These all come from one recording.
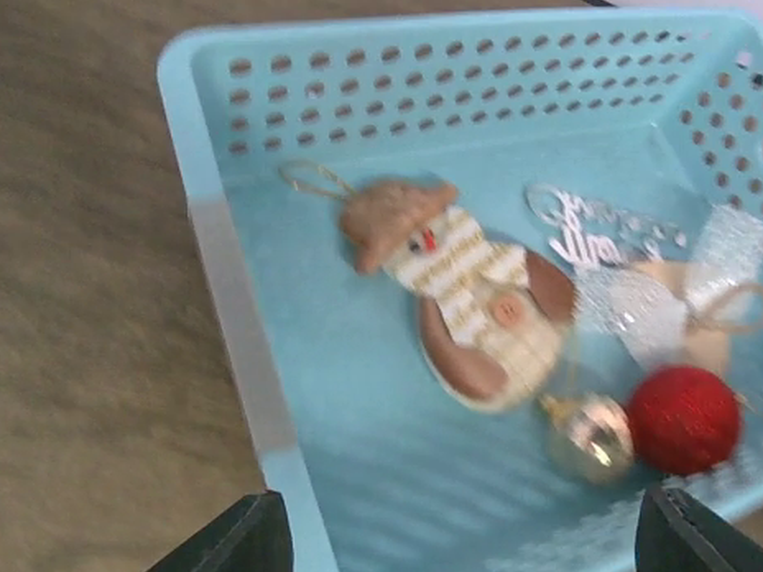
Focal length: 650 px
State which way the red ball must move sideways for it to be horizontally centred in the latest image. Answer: Left
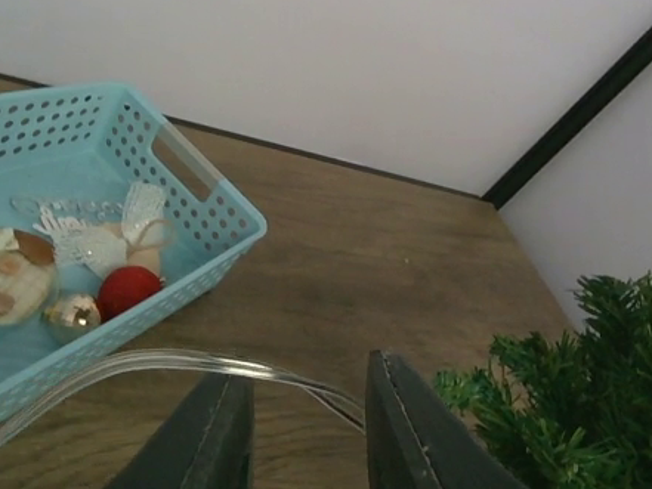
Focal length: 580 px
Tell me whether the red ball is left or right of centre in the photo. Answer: Left
